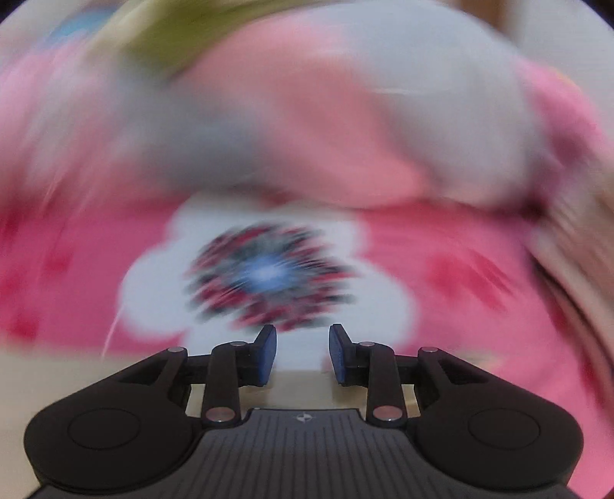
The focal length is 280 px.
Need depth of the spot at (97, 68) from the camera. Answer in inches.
about 9.0 inches

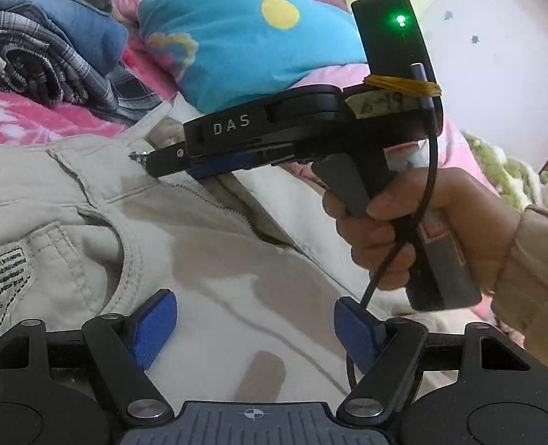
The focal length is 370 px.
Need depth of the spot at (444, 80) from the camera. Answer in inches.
about 92.0 inches

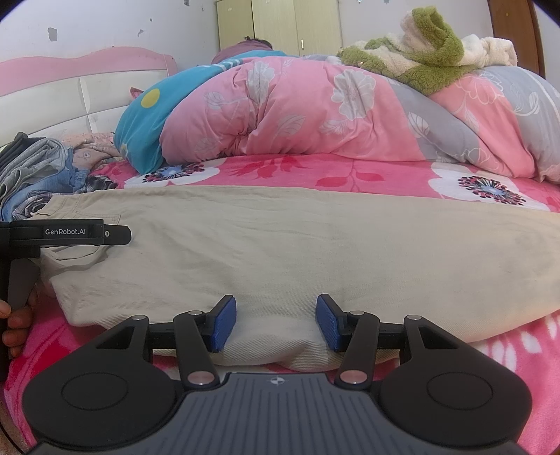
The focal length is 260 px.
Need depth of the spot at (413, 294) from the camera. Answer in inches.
about 6.1 inches

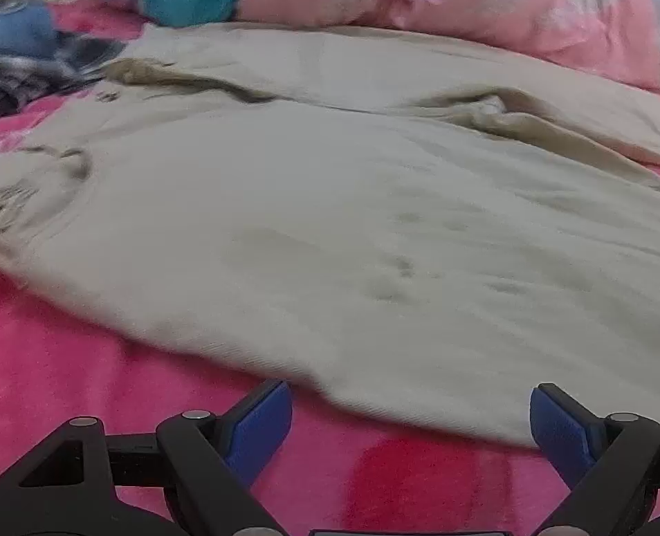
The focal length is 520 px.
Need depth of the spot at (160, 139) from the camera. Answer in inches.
about 11.2 inches

